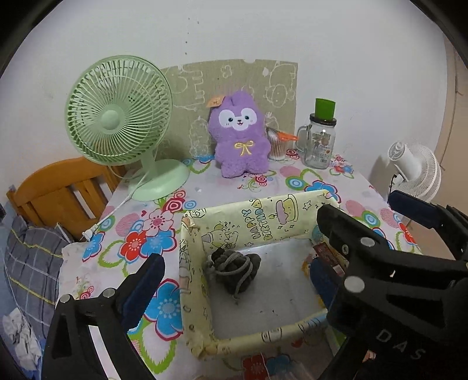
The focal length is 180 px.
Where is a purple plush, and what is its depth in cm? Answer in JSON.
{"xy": [240, 134], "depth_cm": 39.0}
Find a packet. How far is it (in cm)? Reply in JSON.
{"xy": [325, 251], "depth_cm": 19.9}
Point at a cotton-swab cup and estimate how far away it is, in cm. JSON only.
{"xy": [276, 146], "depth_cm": 46.2}
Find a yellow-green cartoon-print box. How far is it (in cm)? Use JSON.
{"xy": [263, 216], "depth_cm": 22.9}
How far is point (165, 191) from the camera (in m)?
0.397
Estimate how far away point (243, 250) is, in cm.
25.9
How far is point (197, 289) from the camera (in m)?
0.159
